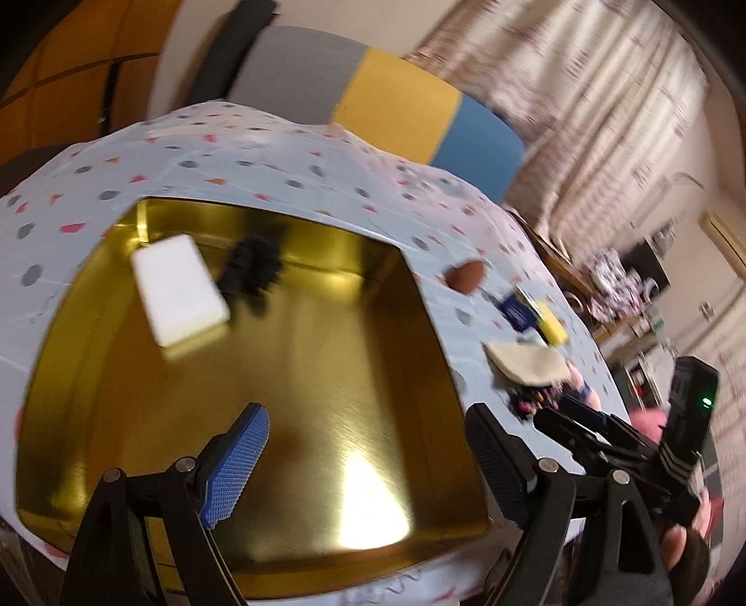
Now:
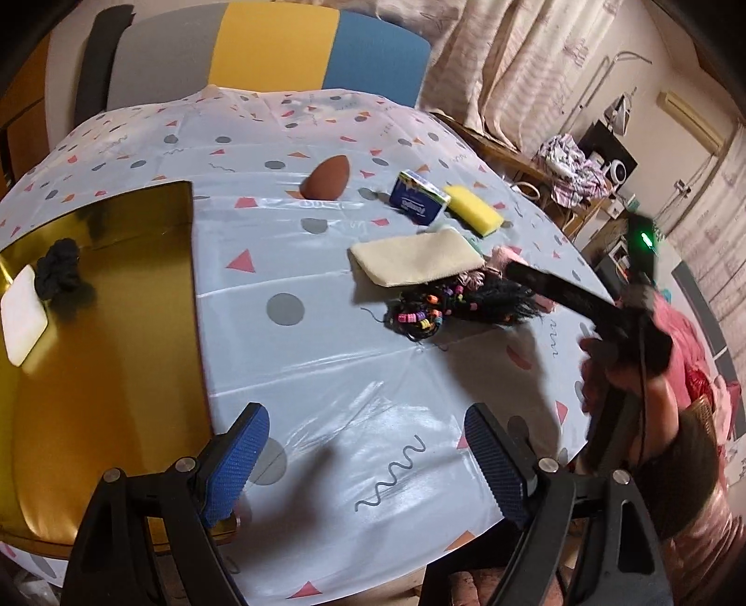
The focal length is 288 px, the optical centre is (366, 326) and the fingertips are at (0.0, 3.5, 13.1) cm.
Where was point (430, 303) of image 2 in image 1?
[538, 400]
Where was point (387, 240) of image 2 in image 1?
[511, 345]
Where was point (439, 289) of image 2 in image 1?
[543, 391]
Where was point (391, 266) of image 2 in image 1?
[518, 368]
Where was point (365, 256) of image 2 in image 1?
[500, 355]
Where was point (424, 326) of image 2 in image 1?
[533, 414]
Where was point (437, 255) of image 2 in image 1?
[546, 367]
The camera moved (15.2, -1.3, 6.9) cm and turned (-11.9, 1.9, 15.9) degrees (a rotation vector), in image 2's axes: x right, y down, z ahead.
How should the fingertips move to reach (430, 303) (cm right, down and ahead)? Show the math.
Same point in image 1: (538, 400)
Lens distortion: too large to triangulate
Depth by eye ≈ 24.0 cm
Right of the camera ≈ 5.5 cm
Down from the camera ≈ -1.9 cm
From the fingertips = (right, down, depth) − fingertips = (5.5, -1.9, 24.0) − (0.0, 3.5, 13.1) = (5.5, -5.4, 10.9) cm
Would the fingertips close on that exact spot? no
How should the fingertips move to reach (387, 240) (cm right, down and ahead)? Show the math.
Same point in image 1: (511, 345)
Lens distortion: too large to triangulate
Depth by eye ≈ 28.3 cm
Right of the camera ≈ 2.2 cm
Down from the camera ≈ -8.7 cm
From the fingertips = (right, down, depth) − fingertips = (2.2, -8.7, 28.3) − (0.0, 3.5, 13.1) = (2.2, -12.2, 15.2) cm
Would the fingertips close on that exact spot? no
